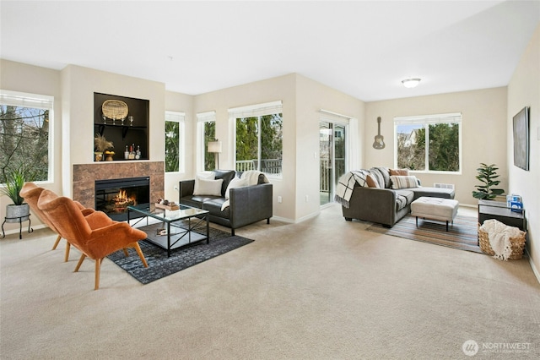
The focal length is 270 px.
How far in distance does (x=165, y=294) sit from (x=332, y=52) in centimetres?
364

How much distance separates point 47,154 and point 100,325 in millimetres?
3974

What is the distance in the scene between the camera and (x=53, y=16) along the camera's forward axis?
2.92m

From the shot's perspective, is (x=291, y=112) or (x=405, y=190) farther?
(x=405, y=190)

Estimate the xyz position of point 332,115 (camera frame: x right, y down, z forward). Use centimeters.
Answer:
(139, -145, 617)

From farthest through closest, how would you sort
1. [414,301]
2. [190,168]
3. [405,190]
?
[190,168]
[405,190]
[414,301]

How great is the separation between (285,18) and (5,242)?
475cm

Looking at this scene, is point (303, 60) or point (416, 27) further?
point (303, 60)

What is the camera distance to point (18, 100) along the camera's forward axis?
14.0 ft

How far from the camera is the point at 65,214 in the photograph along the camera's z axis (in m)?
2.38

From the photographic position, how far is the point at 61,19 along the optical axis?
2992mm

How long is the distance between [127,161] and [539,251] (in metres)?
5.87

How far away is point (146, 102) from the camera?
5.45 metres

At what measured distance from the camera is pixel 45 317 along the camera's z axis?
2109 millimetres

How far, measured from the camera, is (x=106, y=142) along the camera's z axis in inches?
198

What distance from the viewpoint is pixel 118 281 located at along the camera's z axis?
2.67 metres

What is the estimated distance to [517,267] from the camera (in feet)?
9.84

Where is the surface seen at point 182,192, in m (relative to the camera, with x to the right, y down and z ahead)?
(-1.62, 0.23, 5.10)

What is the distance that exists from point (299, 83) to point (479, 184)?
185 inches

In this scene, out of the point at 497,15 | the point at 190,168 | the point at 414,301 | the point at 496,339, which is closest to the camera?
the point at 496,339

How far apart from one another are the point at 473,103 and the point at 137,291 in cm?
726

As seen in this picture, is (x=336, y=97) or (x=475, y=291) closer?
(x=475, y=291)

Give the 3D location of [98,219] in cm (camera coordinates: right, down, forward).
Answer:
(-198, 45, 318)
